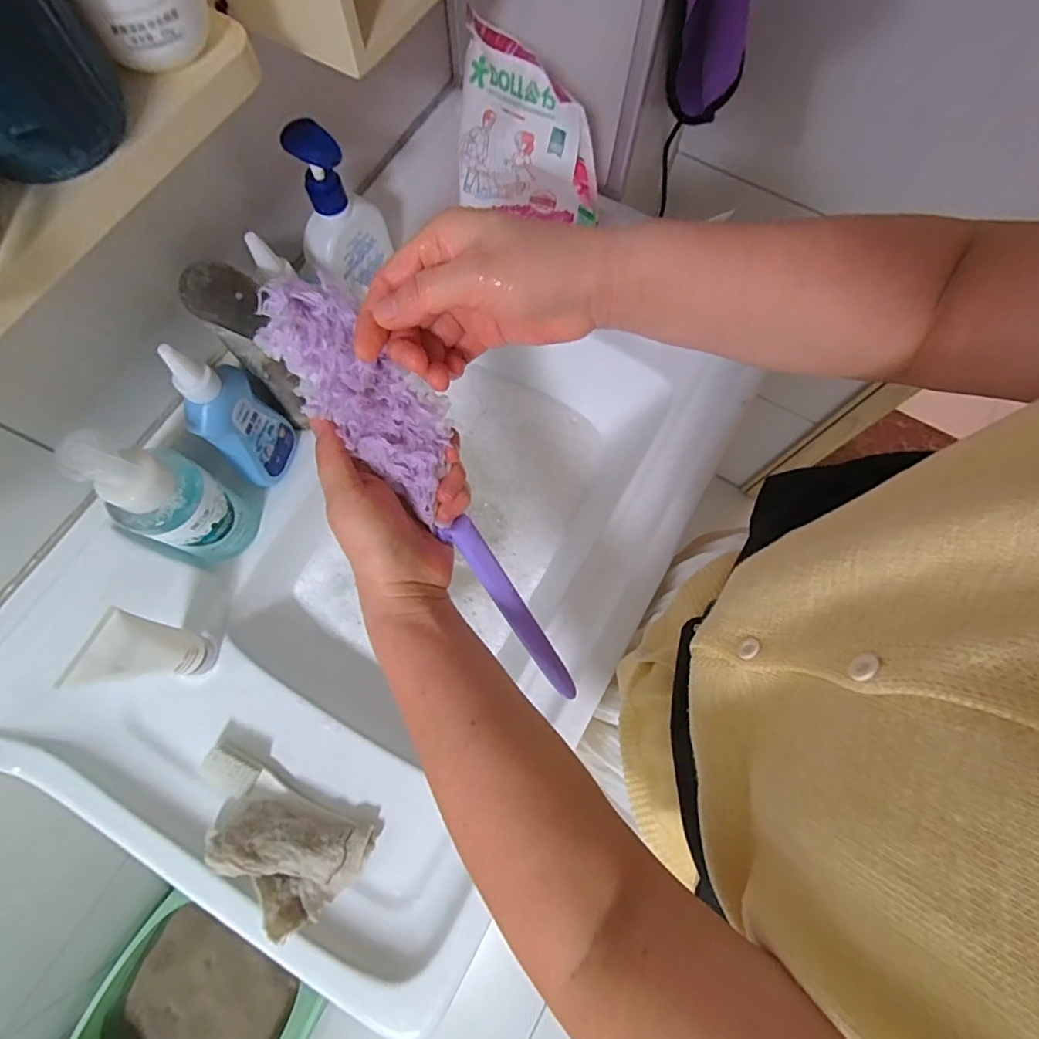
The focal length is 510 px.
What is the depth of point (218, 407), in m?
0.435
